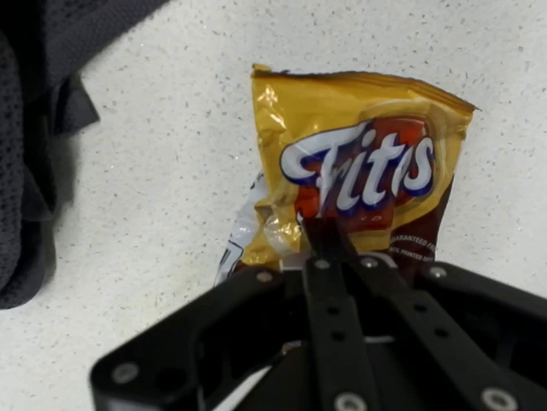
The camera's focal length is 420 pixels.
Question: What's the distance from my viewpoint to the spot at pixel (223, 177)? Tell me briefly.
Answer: 26.7 cm or so.

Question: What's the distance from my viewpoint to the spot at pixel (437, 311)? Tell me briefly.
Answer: 10.1 cm or so.

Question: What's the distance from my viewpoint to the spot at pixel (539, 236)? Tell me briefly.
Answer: 34.1 cm or so.

